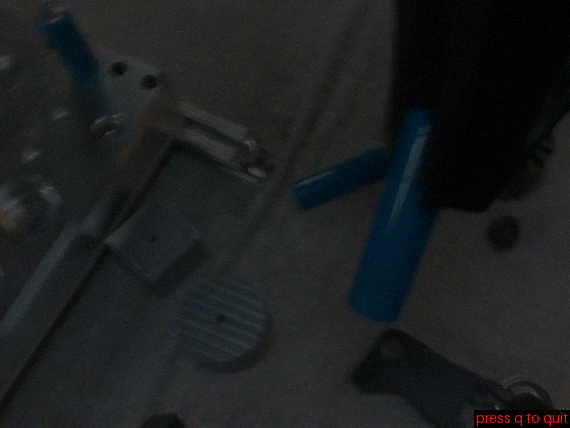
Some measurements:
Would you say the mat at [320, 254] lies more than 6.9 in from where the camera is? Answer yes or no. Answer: yes
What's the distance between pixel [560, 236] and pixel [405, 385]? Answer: around 5.1 in
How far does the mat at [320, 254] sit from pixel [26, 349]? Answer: around 6.8 in
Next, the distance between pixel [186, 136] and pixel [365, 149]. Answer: around 4.4 in
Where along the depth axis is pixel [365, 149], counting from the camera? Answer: around 17.5 in
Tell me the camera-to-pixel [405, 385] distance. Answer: around 14.7 in
